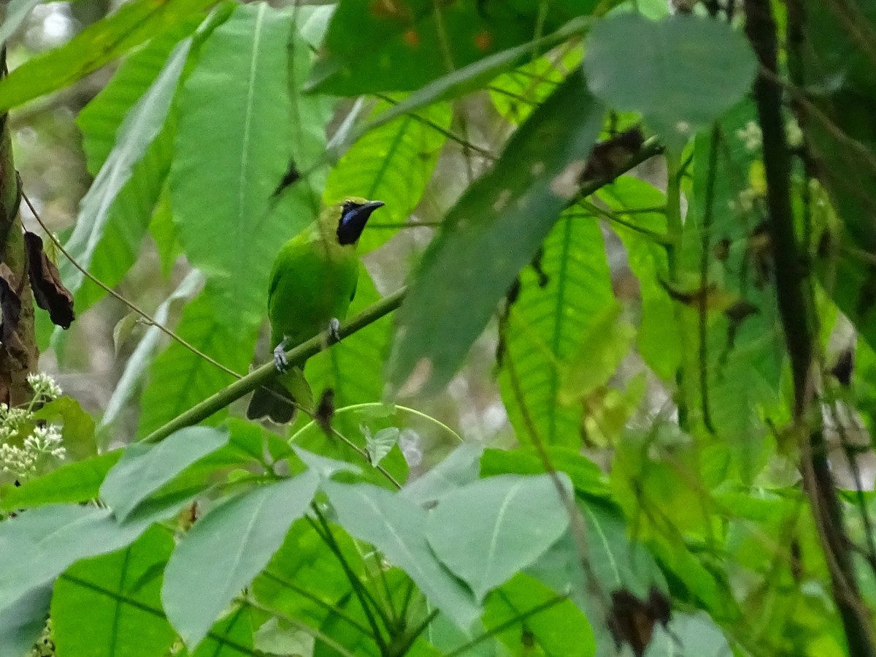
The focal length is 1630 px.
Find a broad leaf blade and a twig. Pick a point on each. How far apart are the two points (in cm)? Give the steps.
Broad leaf blade: pixel (240, 158), depth ≈ 108.2 cm
Twig: pixel (272, 372), depth ≈ 123.5 cm
Offset across the image ≈ 14.5 cm
Depth offset = 123.5 - 108.2 = 15.3 cm
Total distance = sqrt(offset across the image^2 + depth offset^2) = sqrt(14.5^2 + 15.3^2) = 21.1 cm
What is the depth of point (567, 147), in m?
0.729
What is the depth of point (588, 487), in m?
1.003
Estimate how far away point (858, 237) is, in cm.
82.2
